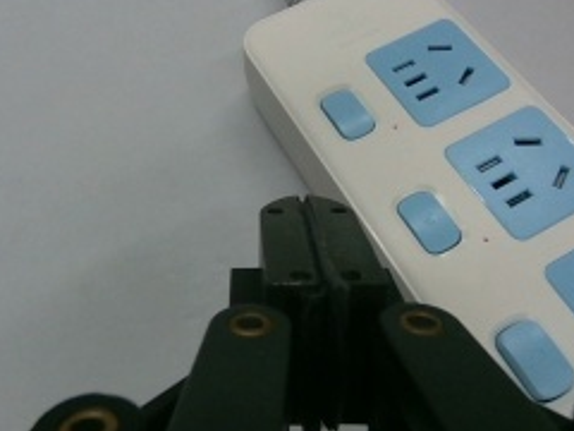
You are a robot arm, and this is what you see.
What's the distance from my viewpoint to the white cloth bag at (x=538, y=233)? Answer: I don't see any white cloth bag in this image.
The point at (x=278, y=104) is how far from the camera? Answer: In this image, the depth of the point at (x=278, y=104) is roughly 168mm.
Find a power strip and give the pixel. Answer: (x=493, y=173)
